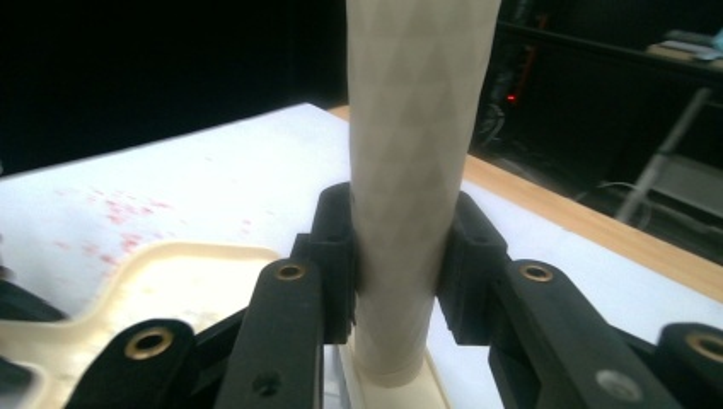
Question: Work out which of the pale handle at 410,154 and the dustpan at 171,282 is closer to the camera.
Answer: The pale handle is closest.

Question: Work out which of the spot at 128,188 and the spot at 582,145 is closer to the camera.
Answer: The spot at 128,188 is closest.

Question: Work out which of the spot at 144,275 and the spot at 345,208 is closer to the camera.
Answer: The spot at 345,208 is closest.

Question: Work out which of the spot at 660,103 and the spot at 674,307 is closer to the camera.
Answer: The spot at 674,307 is closest.

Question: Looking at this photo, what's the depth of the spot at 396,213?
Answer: Its depth is about 7 cm.

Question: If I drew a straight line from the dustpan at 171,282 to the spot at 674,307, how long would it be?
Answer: Approximately 38 cm.

